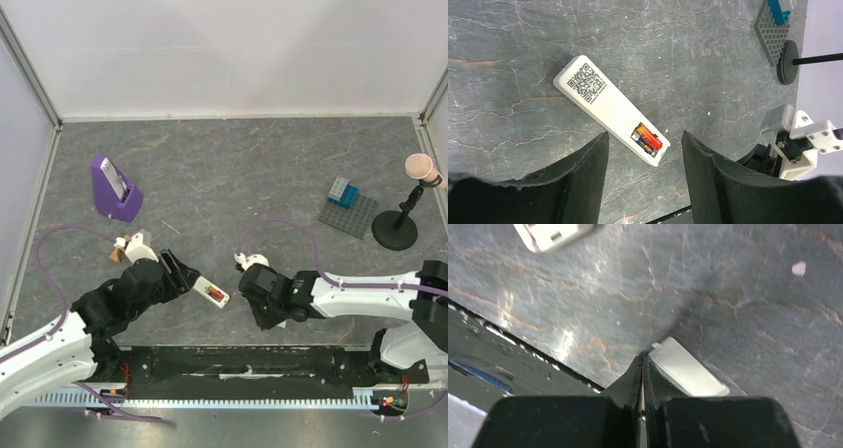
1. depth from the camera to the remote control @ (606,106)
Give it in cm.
19.1 centimetres.
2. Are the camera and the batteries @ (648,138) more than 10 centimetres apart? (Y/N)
Y.
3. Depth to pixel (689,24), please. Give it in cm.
28.3 centimetres.
